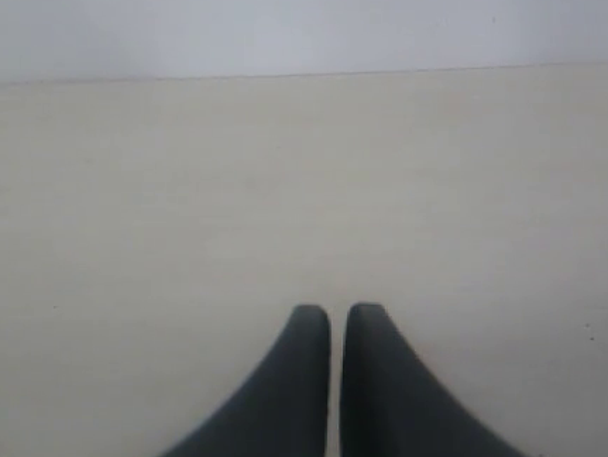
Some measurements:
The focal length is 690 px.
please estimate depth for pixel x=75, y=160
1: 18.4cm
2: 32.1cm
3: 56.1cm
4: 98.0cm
3

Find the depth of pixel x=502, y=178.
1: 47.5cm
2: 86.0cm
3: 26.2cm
1

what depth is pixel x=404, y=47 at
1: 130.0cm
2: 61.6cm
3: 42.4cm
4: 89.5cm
2

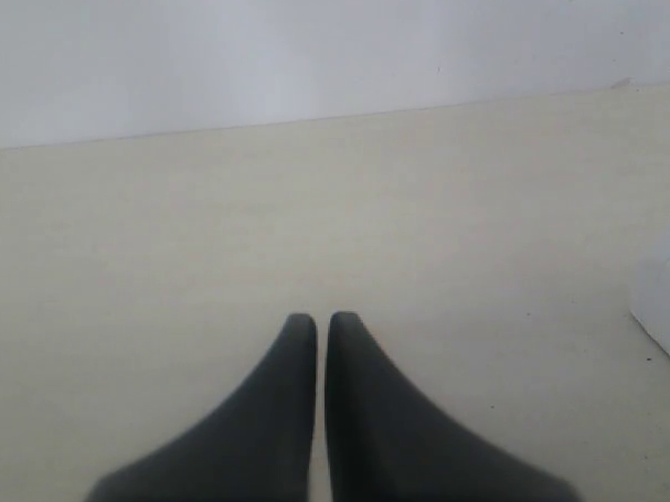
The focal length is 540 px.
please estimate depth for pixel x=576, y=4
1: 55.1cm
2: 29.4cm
1

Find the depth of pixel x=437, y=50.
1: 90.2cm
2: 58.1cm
2

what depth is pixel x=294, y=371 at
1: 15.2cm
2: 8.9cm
2

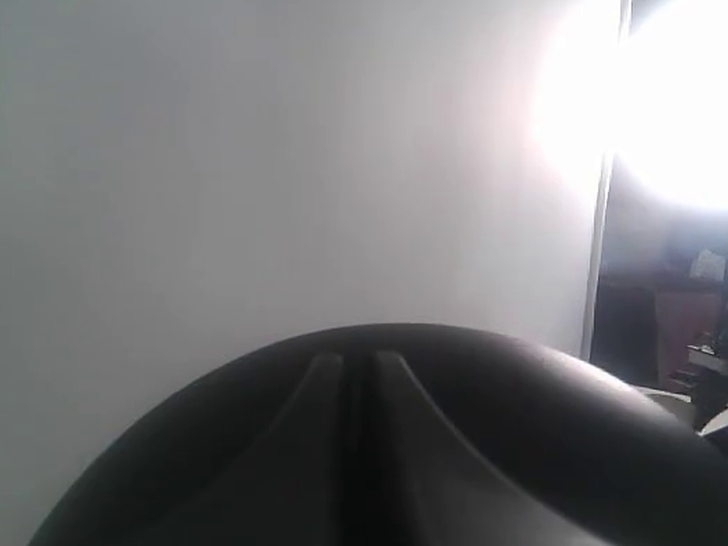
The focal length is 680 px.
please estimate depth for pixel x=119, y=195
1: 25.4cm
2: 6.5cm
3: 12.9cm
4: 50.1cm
4

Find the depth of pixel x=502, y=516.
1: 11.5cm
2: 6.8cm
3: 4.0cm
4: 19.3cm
2

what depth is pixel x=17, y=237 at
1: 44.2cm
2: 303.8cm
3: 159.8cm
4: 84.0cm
1

